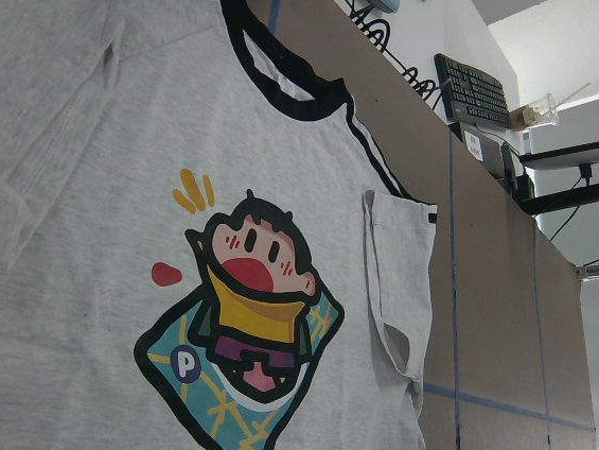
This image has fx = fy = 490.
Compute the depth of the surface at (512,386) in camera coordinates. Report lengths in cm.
about 81.0 centimeters
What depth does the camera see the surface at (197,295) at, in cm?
about 34.2 centimeters
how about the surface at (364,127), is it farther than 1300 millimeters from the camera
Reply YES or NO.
NO
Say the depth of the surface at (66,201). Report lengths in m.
about 0.282 meters
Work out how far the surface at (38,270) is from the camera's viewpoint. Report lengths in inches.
about 10.4 inches
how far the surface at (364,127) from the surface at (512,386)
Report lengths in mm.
about 529 millimeters
